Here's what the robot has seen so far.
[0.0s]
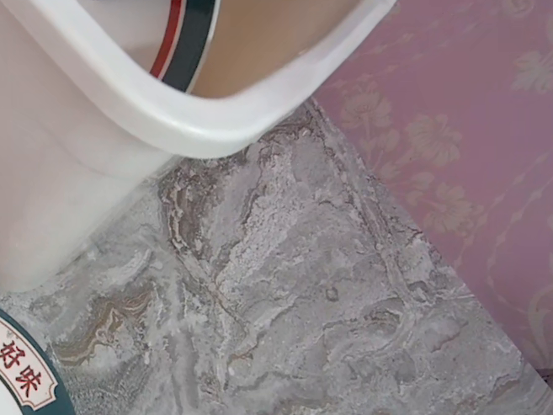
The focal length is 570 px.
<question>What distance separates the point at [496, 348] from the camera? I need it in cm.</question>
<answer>58.9cm</answer>
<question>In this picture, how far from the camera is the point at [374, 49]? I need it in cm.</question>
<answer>62.6cm</answer>
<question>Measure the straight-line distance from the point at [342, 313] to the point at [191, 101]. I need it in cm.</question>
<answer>32.6cm</answer>
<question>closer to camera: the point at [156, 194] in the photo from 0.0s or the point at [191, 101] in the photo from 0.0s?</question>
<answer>The point at [191, 101] in the photo from 0.0s</answer>
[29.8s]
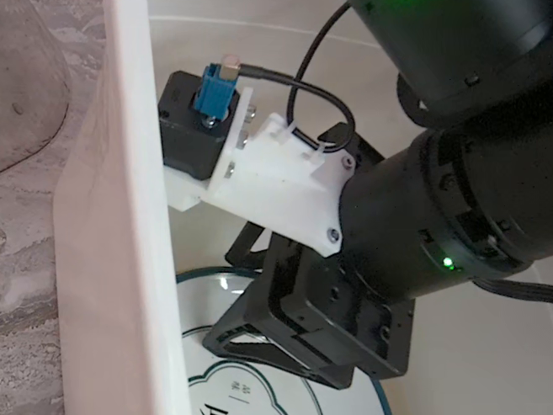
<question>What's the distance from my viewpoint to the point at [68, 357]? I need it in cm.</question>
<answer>29.0cm</answer>
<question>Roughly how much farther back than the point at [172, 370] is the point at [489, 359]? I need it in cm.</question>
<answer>17.9cm</answer>
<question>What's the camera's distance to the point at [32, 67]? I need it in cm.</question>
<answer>38.1cm</answer>
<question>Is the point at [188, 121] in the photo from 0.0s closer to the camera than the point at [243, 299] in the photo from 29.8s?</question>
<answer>Yes</answer>
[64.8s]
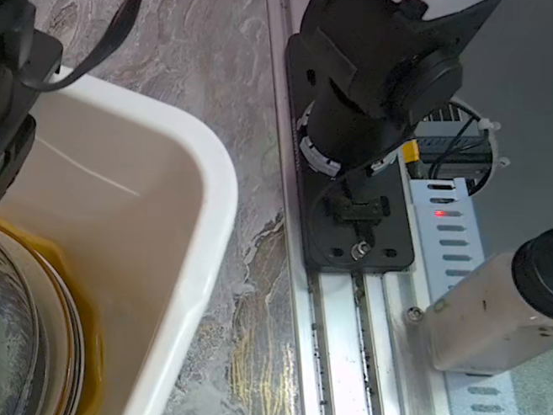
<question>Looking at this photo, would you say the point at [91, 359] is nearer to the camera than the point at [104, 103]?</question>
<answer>No</answer>
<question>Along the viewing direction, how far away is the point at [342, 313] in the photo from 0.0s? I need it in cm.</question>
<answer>47.7cm</answer>
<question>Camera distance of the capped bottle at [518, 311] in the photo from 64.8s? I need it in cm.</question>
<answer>34.9cm</answer>
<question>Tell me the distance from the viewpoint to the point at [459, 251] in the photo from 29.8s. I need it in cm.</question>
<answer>24.6cm</answer>
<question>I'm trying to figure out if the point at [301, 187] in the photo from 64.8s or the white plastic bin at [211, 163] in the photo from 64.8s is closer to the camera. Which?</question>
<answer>The white plastic bin at [211, 163] in the photo from 64.8s</answer>
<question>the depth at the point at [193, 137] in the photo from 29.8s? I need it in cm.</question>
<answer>24.9cm</answer>
